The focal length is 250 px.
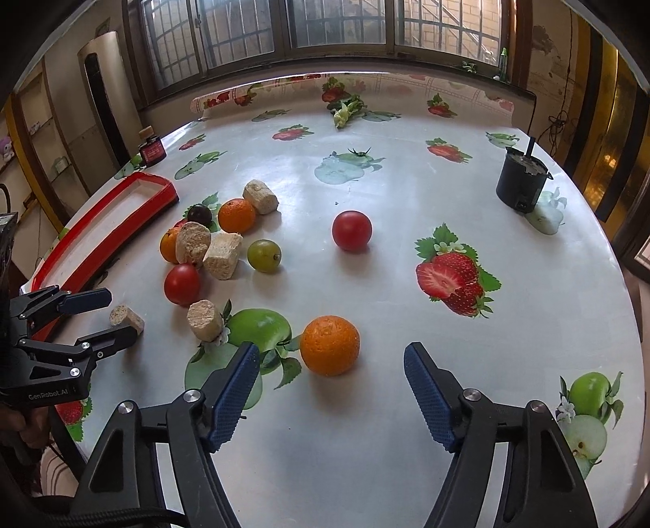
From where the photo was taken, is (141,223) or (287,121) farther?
(287,121)

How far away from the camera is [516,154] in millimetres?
210

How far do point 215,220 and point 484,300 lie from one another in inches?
10.59

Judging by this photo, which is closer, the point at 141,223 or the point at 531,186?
the point at 531,186

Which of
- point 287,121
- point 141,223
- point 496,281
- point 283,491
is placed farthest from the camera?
point 287,121

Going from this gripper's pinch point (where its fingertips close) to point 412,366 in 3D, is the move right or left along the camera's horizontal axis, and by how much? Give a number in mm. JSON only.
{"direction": "right", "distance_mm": 35}

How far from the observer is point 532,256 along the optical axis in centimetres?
18.8

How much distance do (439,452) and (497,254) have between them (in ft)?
0.569

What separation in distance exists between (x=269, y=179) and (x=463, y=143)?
0.339 meters

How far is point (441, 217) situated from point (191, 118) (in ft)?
6.489

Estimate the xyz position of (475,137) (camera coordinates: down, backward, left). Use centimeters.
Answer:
(-28.1, -37.5, -28.4)

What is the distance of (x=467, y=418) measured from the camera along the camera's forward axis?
0.063 m

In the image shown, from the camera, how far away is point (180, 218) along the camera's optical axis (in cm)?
25.8

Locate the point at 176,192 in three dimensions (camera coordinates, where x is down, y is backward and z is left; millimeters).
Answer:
(-118, -275, 209)

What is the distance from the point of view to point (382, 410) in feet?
0.424

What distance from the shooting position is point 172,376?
14.5 centimetres

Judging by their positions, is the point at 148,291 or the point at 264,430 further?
the point at 148,291

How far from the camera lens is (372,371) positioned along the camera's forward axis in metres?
0.145

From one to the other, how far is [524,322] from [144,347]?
30.5cm

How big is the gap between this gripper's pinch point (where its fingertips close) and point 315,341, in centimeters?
1.1

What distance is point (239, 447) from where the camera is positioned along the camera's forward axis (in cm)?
11.8

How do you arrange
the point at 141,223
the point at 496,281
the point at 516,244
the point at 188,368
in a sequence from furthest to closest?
the point at 141,223, the point at 516,244, the point at 496,281, the point at 188,368

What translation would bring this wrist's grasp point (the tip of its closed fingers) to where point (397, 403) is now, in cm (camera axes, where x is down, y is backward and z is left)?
(3.6, -0.2, -3.8)

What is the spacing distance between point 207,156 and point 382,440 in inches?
18.71

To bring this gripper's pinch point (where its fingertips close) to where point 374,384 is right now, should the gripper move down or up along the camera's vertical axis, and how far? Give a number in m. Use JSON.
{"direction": "down", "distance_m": 0.026}

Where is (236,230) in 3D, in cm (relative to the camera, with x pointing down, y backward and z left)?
(-4.5, -21.6, 8.8)

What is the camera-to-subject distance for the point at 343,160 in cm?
30.6
